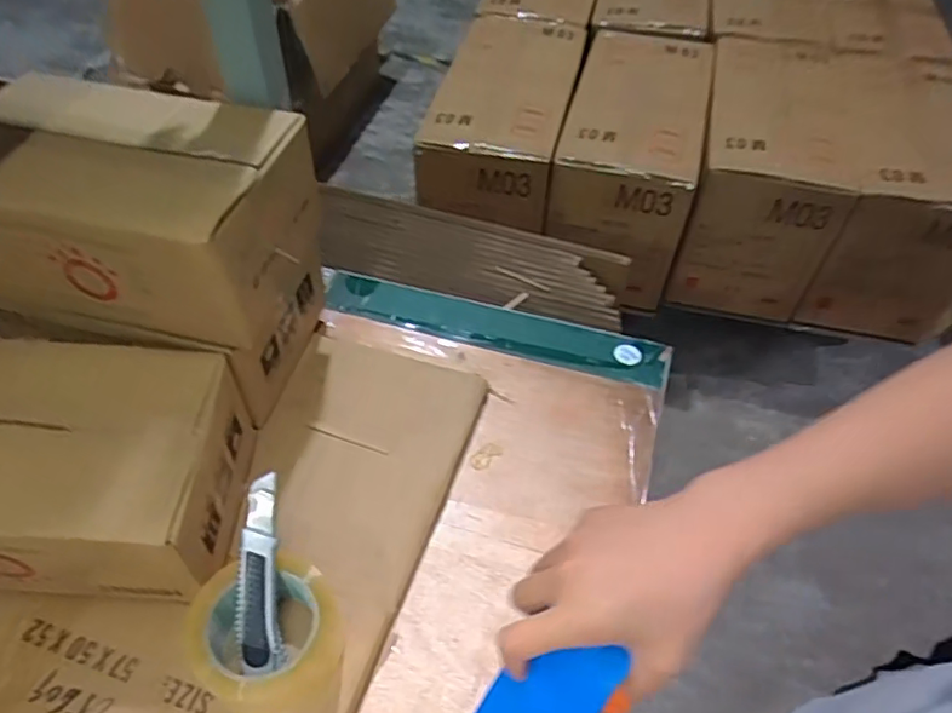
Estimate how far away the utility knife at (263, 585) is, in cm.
50.7
